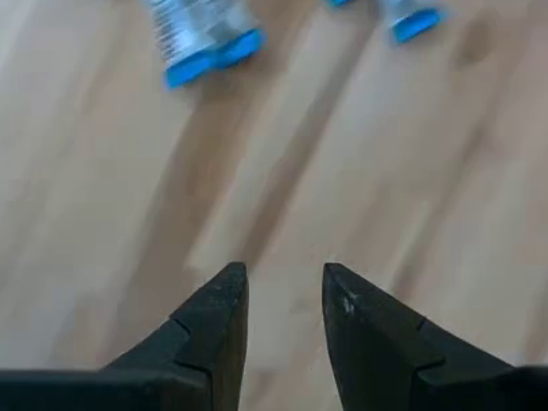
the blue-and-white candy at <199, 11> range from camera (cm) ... 28.5
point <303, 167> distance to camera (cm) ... 30.3
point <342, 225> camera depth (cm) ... 30.4
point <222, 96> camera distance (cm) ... 30.0
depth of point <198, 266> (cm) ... 30.0
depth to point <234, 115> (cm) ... 30.1
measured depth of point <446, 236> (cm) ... 30.7
